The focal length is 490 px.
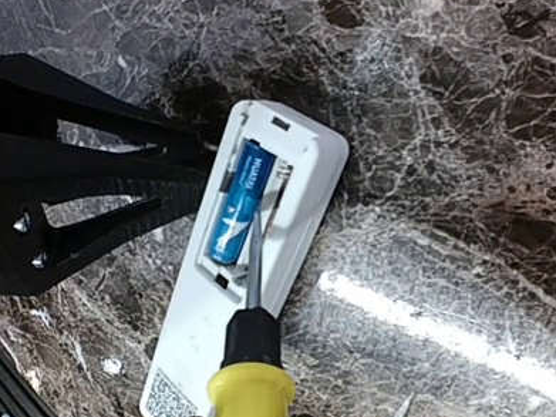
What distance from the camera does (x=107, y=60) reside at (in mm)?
209

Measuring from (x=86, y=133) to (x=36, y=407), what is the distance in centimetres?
24.5

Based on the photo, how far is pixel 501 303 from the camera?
0.130 metres

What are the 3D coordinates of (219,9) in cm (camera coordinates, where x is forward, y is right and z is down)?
(16.8, -2.1, -7.3)

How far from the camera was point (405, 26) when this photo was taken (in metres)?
0.132

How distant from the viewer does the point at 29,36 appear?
24.9 cm

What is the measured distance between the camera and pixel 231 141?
15.2 centimetres

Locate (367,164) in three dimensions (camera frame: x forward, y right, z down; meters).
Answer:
(0.147, 0.027, -0.013)

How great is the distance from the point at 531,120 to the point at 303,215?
0.071 metres

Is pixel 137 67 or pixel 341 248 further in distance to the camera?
pixel 137 67

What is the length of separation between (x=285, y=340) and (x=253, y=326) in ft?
0.234

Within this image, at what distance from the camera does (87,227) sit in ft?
0.547

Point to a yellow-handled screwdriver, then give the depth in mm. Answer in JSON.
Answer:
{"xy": [250, 416], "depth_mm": 88}

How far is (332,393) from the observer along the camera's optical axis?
0.169m

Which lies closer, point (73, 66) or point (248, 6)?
point (248, 6)

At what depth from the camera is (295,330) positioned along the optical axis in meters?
0.174

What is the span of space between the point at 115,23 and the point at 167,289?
0.404 ft

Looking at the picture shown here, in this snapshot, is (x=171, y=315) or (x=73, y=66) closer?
(x=171, y=315)
